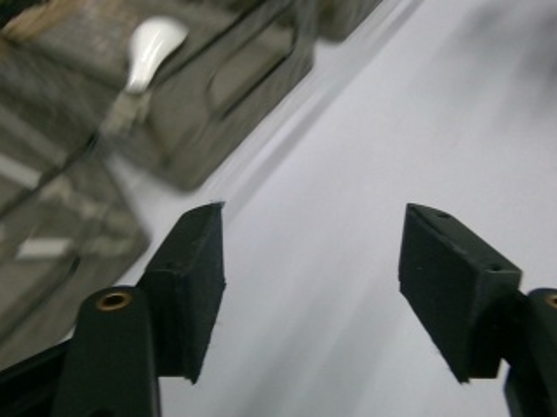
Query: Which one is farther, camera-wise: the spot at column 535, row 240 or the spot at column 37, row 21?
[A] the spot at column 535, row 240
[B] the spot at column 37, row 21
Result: B
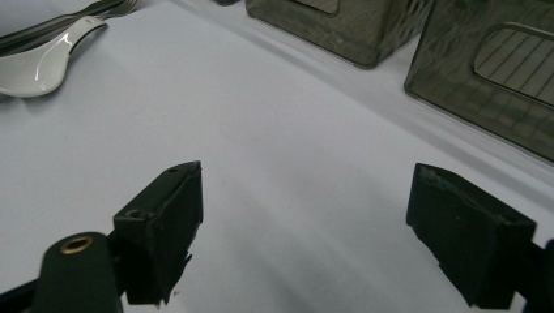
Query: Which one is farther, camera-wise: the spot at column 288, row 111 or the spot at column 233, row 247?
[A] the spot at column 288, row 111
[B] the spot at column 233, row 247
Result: A
